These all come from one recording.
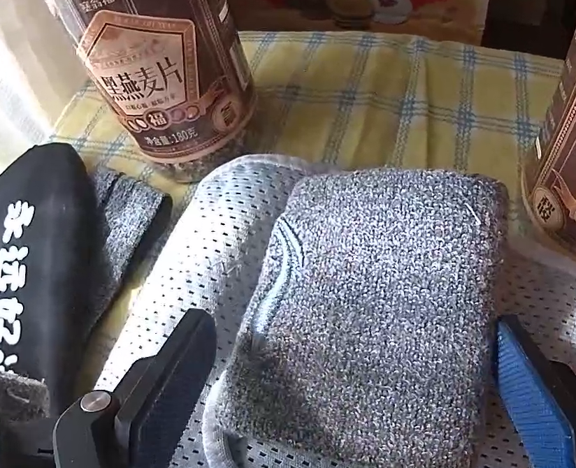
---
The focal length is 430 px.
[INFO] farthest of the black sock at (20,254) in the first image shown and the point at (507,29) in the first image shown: point at (507,29) in the first image shown
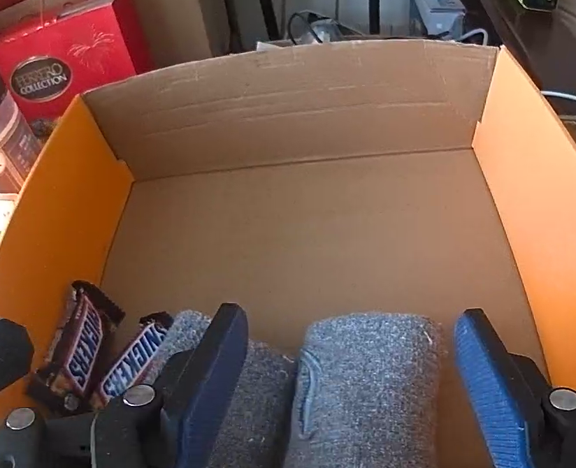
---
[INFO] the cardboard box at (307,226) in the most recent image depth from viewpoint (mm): 282
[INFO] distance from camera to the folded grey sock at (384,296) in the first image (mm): 113
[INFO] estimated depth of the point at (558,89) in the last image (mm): 369
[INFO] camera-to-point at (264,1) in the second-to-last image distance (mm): 460
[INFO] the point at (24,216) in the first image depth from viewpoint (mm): 179
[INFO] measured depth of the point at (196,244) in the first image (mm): 151
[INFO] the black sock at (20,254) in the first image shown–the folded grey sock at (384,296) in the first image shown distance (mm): 159
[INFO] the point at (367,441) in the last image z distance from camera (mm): 157
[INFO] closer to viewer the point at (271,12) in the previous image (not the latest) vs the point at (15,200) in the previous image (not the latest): point at (15,200) in the previous image (not the latest)
